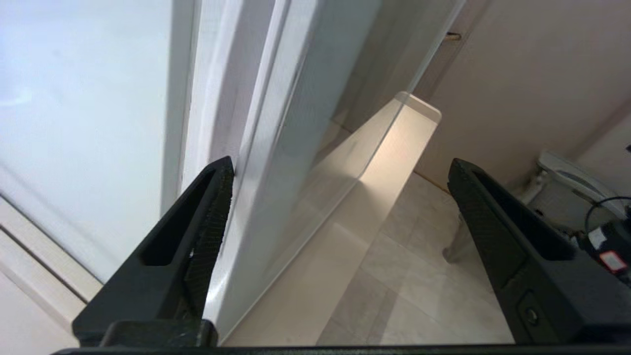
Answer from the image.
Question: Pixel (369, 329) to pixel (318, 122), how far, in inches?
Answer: 51.7 inches

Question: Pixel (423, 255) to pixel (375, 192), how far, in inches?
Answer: 50.9 inches

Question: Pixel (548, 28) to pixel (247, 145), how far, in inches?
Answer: 75.0 inches

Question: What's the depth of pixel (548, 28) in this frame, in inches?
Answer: 58.6 inches

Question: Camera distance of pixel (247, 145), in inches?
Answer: 4.8 inches

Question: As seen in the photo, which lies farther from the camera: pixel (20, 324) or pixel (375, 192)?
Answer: pixel (375, 192)

